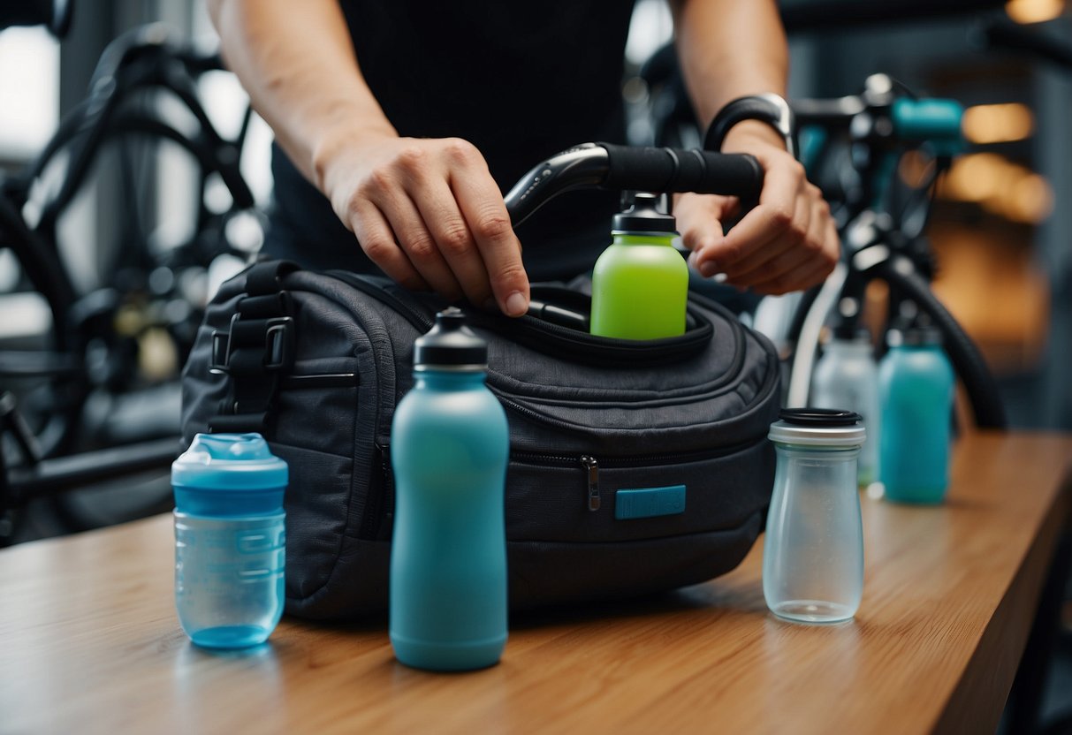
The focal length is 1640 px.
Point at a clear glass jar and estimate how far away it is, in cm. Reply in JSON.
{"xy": [815, 518], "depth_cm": 102.2}
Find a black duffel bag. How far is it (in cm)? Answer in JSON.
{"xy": [559, 389], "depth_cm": 100.5}
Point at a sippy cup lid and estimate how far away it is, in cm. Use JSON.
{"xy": [230, 463], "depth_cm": 91.4}
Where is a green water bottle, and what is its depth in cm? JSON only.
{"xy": [640, 276], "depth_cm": 104.2}
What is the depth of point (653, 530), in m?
1.03
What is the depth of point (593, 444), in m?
1.00
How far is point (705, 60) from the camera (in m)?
1.41
